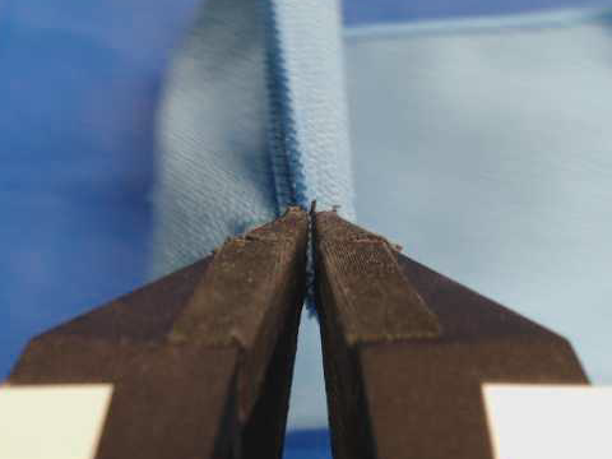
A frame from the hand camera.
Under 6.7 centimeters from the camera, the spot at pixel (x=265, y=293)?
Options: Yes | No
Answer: No
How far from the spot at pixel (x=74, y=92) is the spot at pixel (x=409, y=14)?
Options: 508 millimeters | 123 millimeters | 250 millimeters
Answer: 123 millimeters
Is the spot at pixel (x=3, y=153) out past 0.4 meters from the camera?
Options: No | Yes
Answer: No
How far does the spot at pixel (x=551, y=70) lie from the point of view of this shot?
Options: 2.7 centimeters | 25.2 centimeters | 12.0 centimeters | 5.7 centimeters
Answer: 25.2 centimeters
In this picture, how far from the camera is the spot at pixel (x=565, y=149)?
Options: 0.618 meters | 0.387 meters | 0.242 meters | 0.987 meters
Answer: 0.242 meters
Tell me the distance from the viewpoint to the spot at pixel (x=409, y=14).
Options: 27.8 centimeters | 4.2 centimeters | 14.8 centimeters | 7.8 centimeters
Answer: 27.8 centimeters
